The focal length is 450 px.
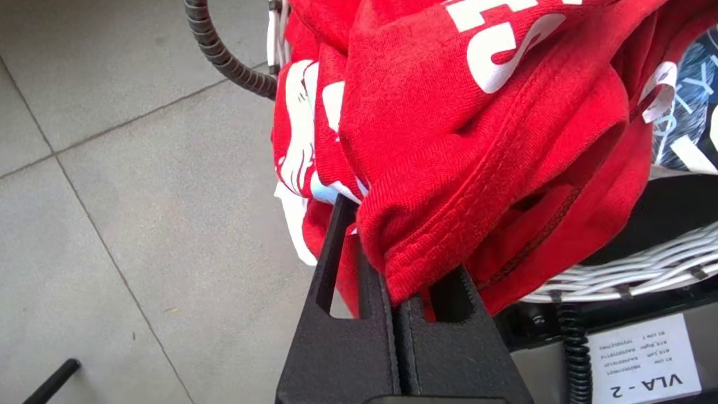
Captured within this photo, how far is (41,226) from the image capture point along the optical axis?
732 mm

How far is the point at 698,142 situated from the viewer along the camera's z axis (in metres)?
0.27

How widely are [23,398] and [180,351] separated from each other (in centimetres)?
40.6

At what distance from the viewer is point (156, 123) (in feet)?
2.15

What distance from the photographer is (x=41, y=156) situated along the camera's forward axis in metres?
0.69

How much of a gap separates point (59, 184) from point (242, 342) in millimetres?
400

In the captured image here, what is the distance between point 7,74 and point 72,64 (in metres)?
0.11

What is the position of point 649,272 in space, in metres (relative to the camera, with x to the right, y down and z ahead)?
(0.194, 0.048, 0.308)

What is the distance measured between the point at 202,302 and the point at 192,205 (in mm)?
179

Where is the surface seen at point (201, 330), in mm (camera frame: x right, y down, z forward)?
(-280, 227, 780)

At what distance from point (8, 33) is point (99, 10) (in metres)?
0.15

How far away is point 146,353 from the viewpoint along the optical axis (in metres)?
0.82

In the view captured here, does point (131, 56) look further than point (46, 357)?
No

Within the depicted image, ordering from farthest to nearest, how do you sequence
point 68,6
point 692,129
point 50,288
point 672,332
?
point 50,288 > point 68,6 > point 672,332 > point 692,129

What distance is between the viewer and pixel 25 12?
0.61m

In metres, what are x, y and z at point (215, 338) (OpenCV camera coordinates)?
(-0.255, 0.242, 0.784)

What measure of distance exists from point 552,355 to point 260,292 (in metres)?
0.46

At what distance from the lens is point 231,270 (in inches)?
28.71

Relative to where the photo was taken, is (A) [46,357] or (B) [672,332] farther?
(A) [46,357]

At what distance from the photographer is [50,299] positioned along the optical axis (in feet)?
2.58

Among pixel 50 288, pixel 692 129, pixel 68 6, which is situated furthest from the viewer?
pixel 50 288

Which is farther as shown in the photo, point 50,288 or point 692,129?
point 50,288

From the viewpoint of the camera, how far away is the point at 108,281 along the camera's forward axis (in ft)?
2.50
